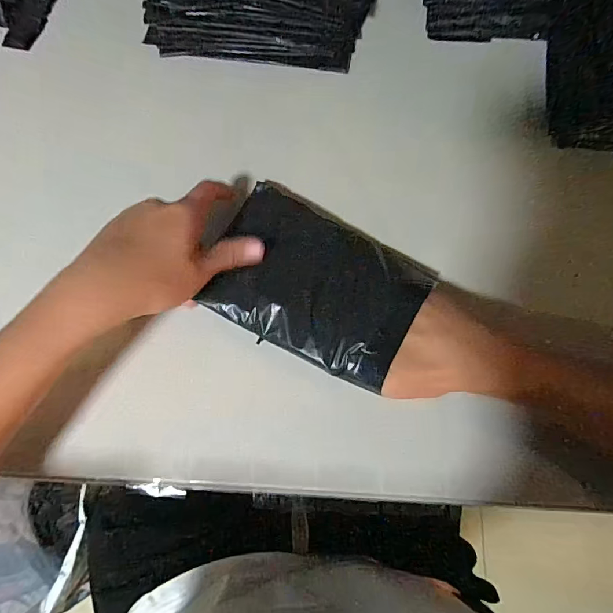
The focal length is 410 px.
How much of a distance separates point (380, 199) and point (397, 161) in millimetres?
48

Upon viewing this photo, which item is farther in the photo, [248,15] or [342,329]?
[248,15]

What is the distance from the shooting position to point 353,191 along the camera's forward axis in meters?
0.515

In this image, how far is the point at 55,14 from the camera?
0.453 metres

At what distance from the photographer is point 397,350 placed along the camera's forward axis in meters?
0.308

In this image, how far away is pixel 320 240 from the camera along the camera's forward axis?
35.9 cm

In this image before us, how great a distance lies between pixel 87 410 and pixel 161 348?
0.250ft

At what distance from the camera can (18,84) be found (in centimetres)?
43.3

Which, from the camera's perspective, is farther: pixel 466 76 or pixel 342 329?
pixel 466 76

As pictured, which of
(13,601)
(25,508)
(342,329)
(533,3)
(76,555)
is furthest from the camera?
(25,508)

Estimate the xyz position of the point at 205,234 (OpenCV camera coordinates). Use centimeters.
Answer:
(-7.9, -5.6, 31.2)

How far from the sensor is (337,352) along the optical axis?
320 millimetres

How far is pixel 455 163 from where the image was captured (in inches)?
17.82

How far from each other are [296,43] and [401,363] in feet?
1.140

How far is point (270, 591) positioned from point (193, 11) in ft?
1.873

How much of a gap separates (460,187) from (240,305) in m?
0.282

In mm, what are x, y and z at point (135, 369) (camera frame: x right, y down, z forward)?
(-148, 55, 347)

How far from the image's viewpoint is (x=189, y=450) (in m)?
0.343

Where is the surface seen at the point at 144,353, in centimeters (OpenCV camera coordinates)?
(-14.1, 4.1, 35.0)

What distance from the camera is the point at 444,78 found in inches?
17.78

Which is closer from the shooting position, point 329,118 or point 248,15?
point 248,15

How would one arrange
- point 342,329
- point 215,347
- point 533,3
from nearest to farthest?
point 342,329, point 215,347, point 533,3

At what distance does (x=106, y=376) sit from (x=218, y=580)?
237 millimetres
